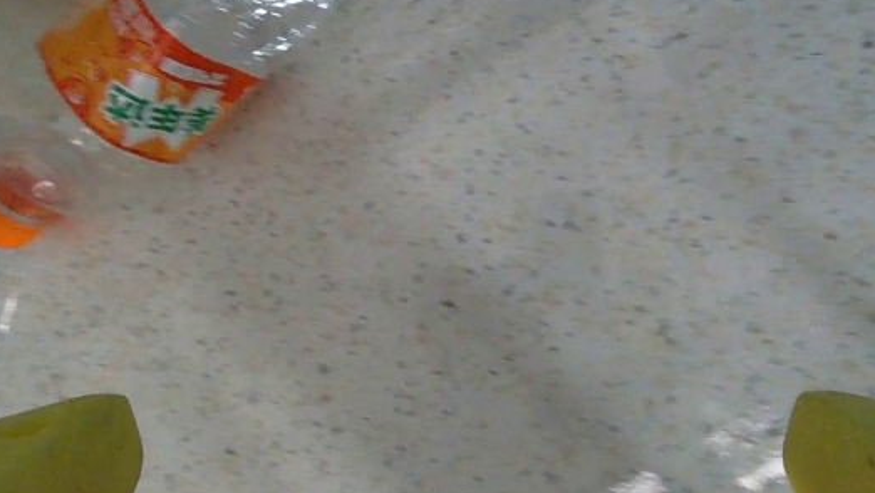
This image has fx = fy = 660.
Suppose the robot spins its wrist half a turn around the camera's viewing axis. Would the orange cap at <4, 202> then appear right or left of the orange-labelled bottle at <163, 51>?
Right

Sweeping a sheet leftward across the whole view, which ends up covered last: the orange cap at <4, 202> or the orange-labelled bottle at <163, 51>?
The orange cap

